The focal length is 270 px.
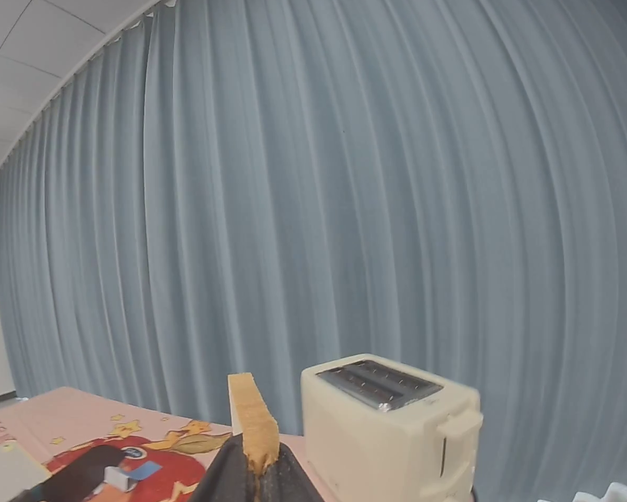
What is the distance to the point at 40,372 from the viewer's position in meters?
1.521

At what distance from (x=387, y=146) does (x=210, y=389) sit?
1.174 metres

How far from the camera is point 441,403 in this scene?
0.773 feet

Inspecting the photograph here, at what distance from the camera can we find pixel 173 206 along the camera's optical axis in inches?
45.52

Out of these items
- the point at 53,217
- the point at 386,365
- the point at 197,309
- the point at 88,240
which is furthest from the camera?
the point at 53,217

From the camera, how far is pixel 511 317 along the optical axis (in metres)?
0.790

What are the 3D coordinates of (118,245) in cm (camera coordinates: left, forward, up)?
(98.7, 118.5, 6.1)

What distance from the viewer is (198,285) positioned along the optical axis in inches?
42.02

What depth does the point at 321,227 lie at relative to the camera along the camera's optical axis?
3.098 feet

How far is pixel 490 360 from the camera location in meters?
0.804

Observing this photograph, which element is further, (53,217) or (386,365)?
(53,217)

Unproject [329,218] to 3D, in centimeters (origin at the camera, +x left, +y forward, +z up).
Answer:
(-5.6, 94.0, 10.8)

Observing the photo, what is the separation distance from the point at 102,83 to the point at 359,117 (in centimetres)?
167.0

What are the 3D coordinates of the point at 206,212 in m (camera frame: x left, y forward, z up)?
(0.451, 1.116, 0.175)

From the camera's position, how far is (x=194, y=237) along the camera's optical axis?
3.566 ft

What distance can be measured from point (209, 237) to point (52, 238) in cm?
144.5

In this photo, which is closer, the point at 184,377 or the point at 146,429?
the point at 146,429

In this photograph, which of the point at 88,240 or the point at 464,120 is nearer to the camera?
the point at 464,120

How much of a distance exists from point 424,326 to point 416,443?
74.1 centimetres

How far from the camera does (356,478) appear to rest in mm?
234

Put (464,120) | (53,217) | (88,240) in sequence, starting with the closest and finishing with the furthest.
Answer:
(464,120)
(88,240)
(53,217)

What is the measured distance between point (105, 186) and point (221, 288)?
959mm

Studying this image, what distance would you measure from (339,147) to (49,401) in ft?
4.273
